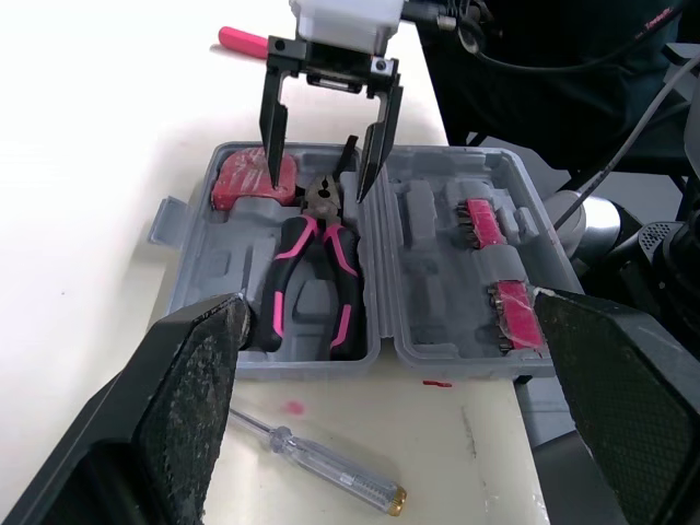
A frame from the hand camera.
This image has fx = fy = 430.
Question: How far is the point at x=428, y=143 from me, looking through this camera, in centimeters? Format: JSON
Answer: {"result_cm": 37.5}

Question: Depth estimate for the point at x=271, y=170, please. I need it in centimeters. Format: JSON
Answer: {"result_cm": 29.7}

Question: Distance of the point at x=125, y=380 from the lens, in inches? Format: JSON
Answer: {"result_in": 2.5}

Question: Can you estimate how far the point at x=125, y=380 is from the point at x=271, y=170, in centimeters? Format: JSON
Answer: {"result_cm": 24.9}

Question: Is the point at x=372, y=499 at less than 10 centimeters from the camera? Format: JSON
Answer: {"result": false}

